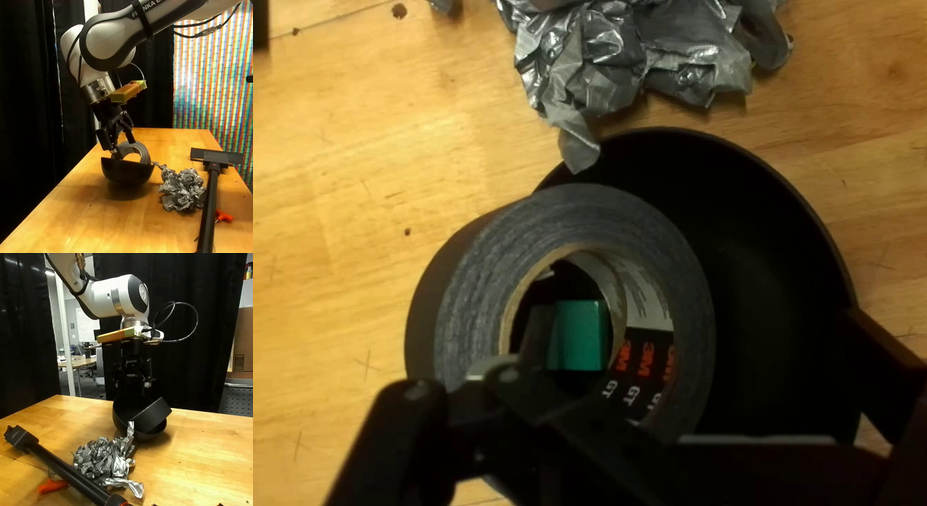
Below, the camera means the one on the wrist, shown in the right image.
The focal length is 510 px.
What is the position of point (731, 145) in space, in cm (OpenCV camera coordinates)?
(6.7, -5.1, 24.1)

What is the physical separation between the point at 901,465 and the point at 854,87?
24.8 centimetres

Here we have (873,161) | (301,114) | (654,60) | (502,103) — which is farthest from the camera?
(301,114)

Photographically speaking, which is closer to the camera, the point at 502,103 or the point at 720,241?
the point at 720,241

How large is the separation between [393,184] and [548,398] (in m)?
0.25

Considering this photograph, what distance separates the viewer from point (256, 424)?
0.33 metres

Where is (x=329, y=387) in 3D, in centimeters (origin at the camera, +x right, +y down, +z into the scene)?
(-15.9, 8.3, 31.8)

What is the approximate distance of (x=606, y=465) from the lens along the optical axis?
0.266ft

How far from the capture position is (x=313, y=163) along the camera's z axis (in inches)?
12.69

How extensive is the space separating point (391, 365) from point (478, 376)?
0.710 ft

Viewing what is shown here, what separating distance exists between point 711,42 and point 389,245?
0.21 meters

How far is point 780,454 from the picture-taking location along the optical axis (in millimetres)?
92

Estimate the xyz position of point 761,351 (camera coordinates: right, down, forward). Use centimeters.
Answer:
(9.1, 5.2, 27.0)

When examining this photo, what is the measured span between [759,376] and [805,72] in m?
0.17

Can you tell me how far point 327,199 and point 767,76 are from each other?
10.59 inches

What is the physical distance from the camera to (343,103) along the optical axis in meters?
0.32

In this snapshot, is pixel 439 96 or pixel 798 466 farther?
pixel 439 96

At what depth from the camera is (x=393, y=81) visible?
315 millimetres

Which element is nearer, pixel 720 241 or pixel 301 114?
pixel 720 241

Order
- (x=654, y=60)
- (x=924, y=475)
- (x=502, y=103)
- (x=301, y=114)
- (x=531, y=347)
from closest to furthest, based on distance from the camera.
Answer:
(x=924, y=475)
(x=531, y=347)
(x=654, y=60)
(x=502, y=103)
(x=301, y=114)

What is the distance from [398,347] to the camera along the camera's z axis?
12.25 inches

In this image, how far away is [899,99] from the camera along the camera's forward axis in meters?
0.27

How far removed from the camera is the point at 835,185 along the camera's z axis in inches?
10.78
